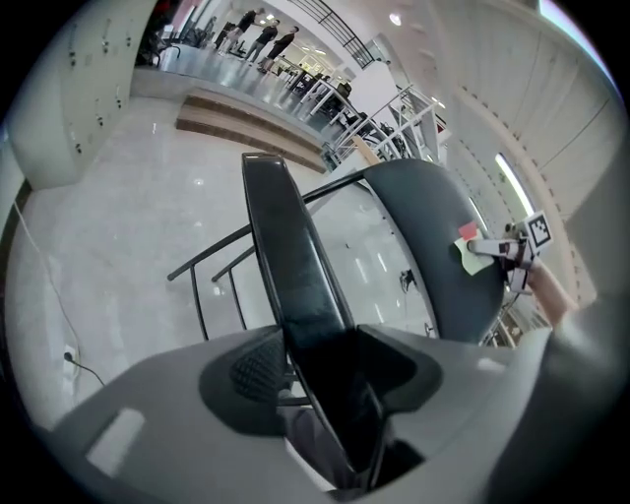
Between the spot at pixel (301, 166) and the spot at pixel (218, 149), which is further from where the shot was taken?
The spot at pixel (301, 166).
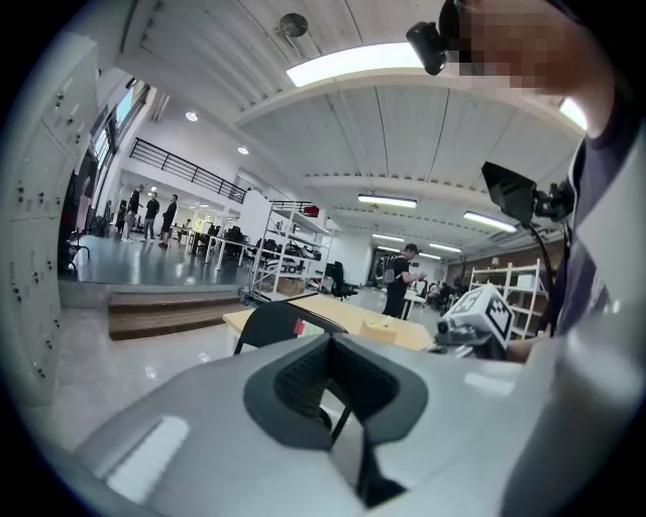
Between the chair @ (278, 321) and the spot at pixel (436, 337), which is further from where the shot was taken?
The chair @ (278, 321).
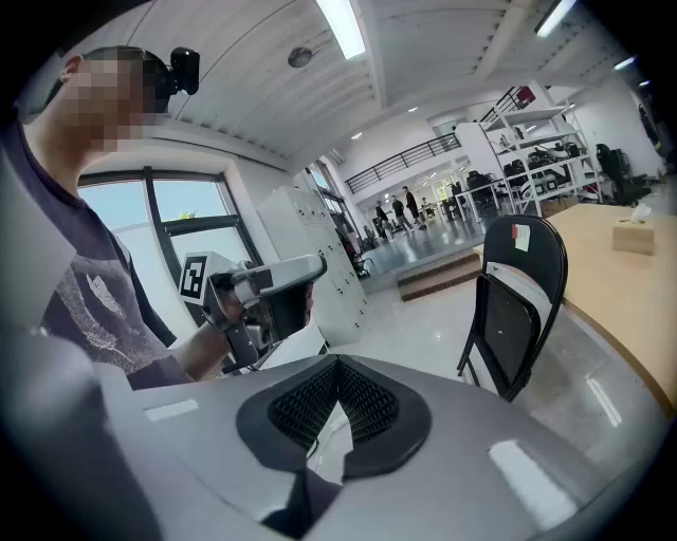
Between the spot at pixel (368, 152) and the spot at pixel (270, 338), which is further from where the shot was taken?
The spot at pixel (368, 152).
